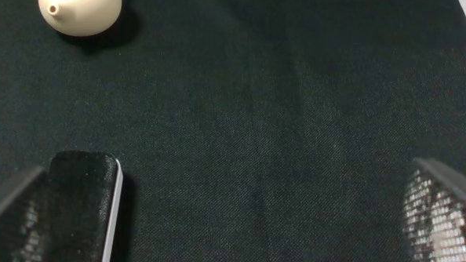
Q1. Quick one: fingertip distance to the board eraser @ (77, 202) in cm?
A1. 27.6 centimetres

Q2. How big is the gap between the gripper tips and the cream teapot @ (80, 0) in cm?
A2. 40.2 centimetres

